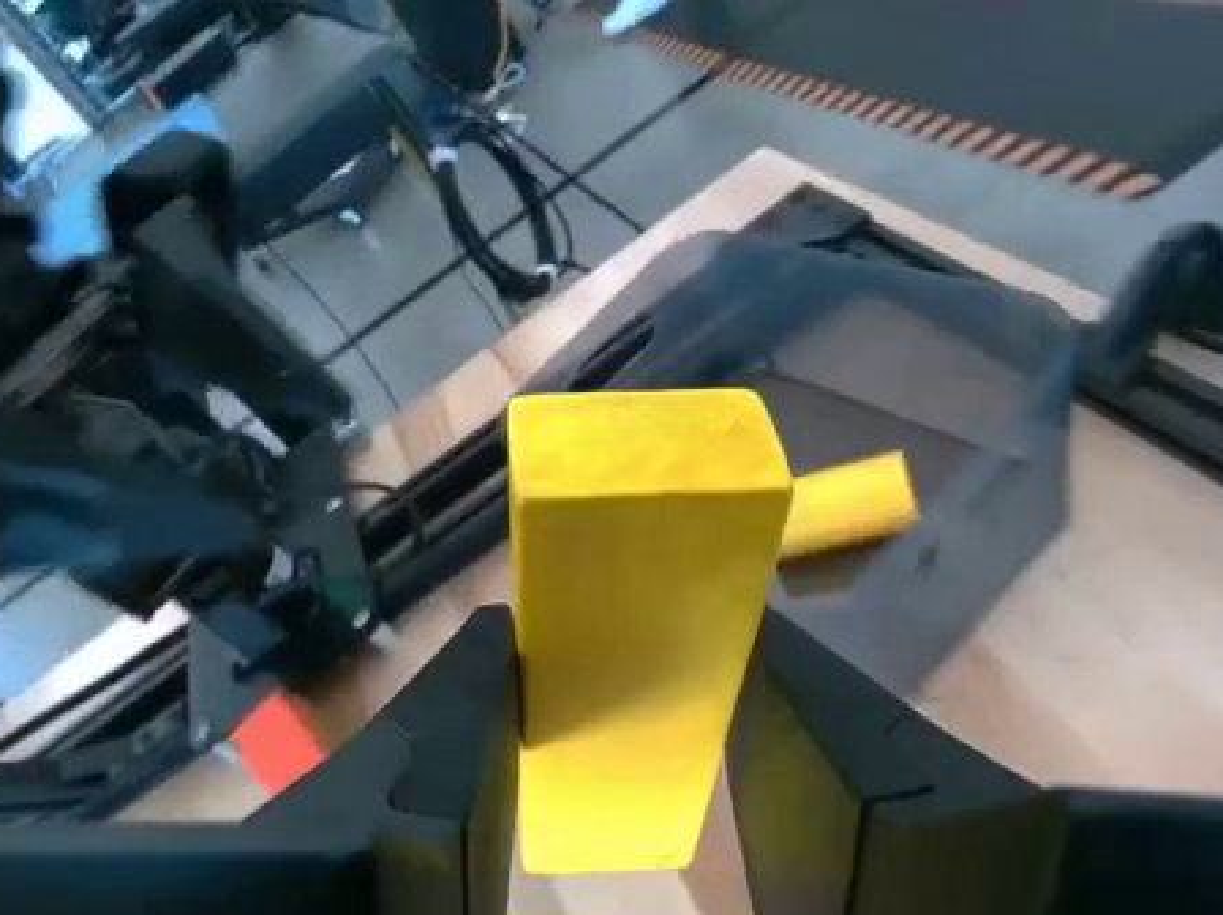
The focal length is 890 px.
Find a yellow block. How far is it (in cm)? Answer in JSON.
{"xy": [646, 467], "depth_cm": 8.0}
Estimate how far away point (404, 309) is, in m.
2.542
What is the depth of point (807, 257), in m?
0.401
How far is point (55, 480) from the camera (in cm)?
20.8
